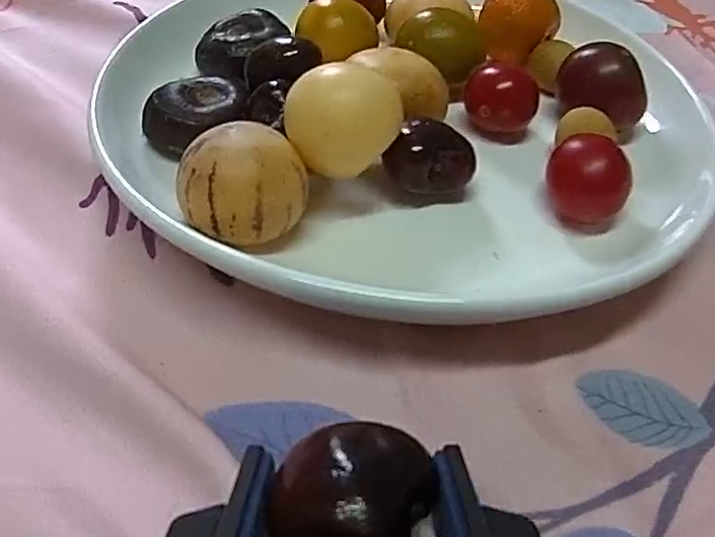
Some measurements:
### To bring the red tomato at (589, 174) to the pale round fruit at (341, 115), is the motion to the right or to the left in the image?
Left.

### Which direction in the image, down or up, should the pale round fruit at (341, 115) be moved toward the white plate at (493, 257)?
Down.

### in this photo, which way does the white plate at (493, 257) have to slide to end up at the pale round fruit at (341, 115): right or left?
Left.

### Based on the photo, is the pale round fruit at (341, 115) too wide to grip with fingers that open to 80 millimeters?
No.

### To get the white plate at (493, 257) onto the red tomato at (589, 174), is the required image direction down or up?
Up.

